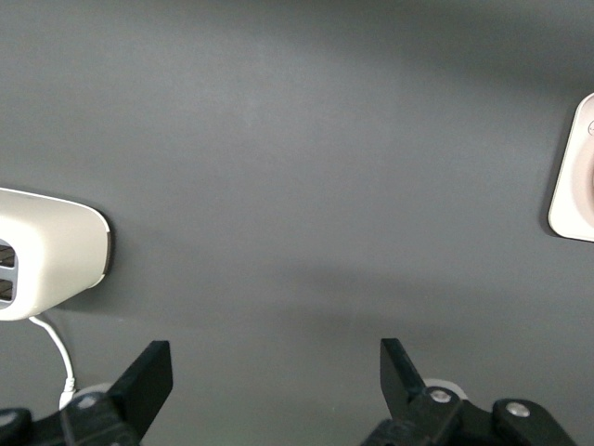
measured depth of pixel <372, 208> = 56.3 cm
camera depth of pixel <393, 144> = 54.6 cm
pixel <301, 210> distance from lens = 56.4 cm
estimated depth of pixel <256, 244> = 57.4 cm
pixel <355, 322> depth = 59.4 cm
